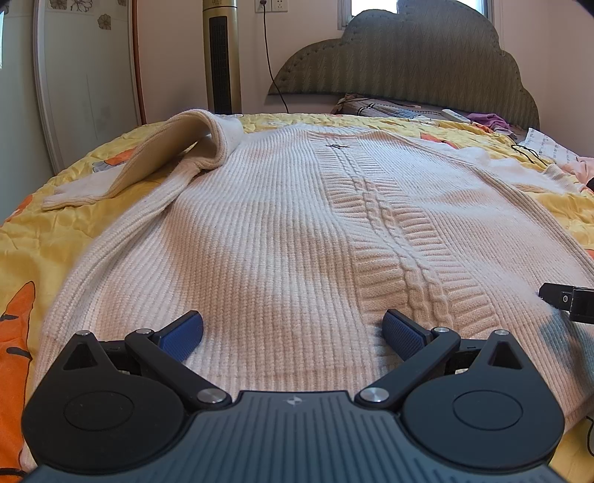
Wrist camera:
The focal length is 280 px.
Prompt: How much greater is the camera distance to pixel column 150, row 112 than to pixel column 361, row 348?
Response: about 117.7 centimeters

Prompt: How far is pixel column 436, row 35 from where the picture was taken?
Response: about 110.5 centimeters

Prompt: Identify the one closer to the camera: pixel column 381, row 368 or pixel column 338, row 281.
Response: pixel column 381, row 368

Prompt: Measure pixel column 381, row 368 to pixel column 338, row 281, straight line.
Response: about 6.0 centimeters

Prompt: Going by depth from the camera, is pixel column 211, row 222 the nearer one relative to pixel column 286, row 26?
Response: yes

